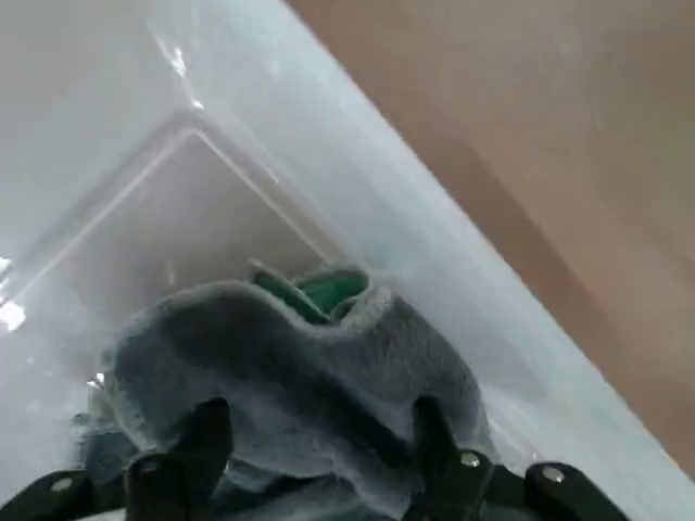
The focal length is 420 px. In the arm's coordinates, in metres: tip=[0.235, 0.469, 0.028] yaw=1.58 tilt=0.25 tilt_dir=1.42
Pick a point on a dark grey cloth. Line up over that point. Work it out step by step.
Dark grey cloth: at (304, 373)
Where the gripper would land: (326, 409)
Gap right in the picture ≈ -0.010 m
Gap up in the picture ≈ 0.022 m
Picture right, in the arm's axes = (cos(yaw), sin(yaw)) = (cos(1.58), sin(1.58)) = (-0.009, 1.000)
Picture up, in the arm's axes = (-sin(yaw), cos(yaw)) = (-1.000, -0.009)
Move = gap right · picture right + gap up · picture up = -0.010 · (-0.009, 1.000) + 0.022 · (-1.000, -0.009) = (-0.022, -0.010) m
New position = tip + move = (0.235, 0.469) + (-0.022, -0.010) = (0.213, 0.459) m
Length of the move = √((-0.022)² + (-0.010)²) = 0.024 m
Already lined up (within 0.02 m)? 0.024 ≥ 0.02, so no
